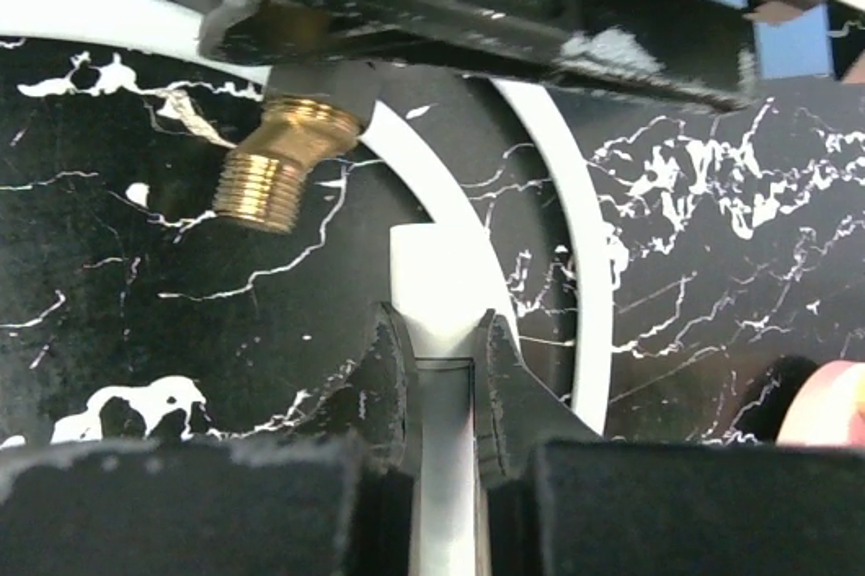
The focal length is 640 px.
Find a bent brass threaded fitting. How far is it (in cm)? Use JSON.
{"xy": [302, 132], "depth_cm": 15.7}
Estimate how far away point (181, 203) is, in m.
0.176
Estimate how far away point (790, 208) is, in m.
0.387
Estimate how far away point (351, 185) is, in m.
0.208
